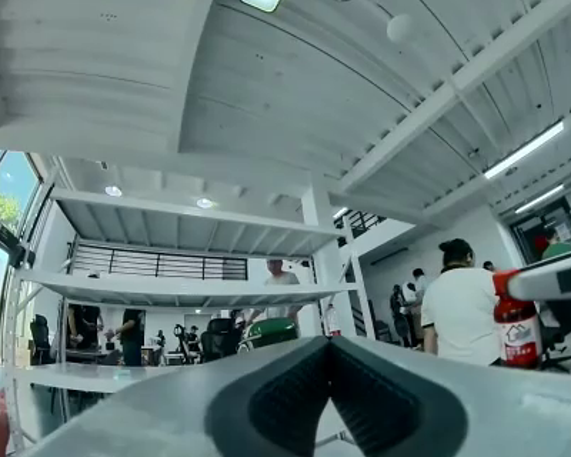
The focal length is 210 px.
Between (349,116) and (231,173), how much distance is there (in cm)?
119.7

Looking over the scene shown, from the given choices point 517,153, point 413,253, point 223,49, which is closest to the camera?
point 223,49

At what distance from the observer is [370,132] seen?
6.260ft

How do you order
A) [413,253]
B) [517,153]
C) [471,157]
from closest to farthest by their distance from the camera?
[517,153], [471,157], [413,253]

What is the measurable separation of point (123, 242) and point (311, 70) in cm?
182.0

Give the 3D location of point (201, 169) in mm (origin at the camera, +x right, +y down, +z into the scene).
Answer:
(-771, -534, 1917)

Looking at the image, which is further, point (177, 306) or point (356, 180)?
point (356, 180)

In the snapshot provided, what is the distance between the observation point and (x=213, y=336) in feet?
7.32

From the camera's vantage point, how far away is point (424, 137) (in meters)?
1.92

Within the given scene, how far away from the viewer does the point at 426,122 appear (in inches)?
60.04

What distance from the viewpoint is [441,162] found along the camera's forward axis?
7.435 feet

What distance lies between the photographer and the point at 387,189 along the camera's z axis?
2794 mm

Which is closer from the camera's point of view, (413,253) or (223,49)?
(223,49)

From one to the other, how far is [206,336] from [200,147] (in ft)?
6.35

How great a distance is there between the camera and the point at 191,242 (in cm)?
148.9

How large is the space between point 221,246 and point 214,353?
1357 millimetres

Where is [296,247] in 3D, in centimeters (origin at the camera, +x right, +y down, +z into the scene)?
(8.5, 15.9, 176.3)

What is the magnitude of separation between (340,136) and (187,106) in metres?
1.40

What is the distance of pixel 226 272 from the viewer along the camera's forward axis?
670.9 cm

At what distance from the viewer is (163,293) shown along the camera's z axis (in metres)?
0.90

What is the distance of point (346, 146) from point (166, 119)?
171.2cm

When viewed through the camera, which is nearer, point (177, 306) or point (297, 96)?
point (177, 306)

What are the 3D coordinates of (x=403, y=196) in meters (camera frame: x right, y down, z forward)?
(1.807, -0.504, 2.986)
